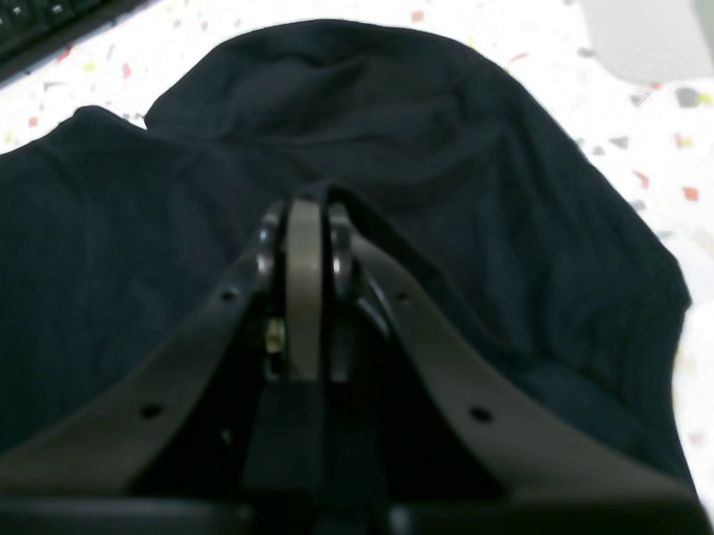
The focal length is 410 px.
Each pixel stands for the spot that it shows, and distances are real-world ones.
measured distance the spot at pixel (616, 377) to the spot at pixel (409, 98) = 19.2 cm
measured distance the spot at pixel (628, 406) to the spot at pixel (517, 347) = 6.3 cm
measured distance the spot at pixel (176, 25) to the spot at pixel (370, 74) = 18.3 cm
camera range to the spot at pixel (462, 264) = 22.6 cm
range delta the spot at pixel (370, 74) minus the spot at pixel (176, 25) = -6.0 cm
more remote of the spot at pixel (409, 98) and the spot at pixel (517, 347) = The spot at pixel (409, 98)
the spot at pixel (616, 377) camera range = 22.4 cm
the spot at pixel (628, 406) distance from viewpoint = 22.1 cm
